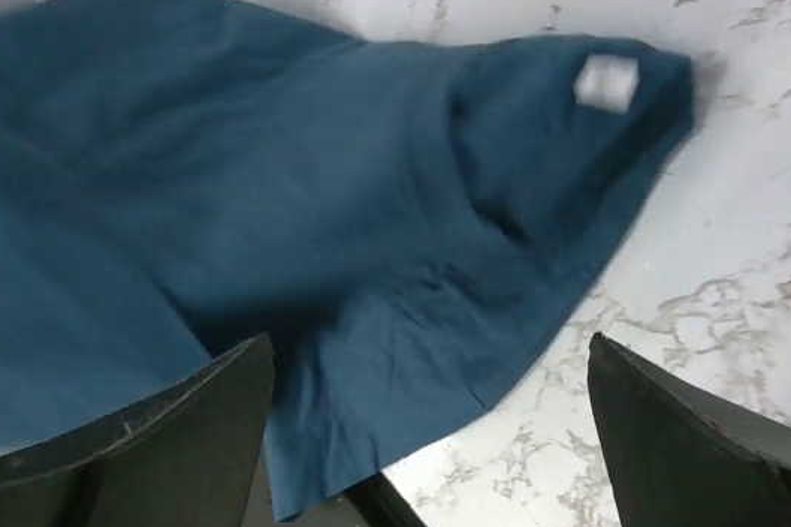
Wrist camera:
the navy cloth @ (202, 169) side-to-side offset from the gripper axis = left by 11.2 cm
tool tip to the small white tag @ (607, 83) = 14.6 cm
depth at the navy cloth = 28.6 cm
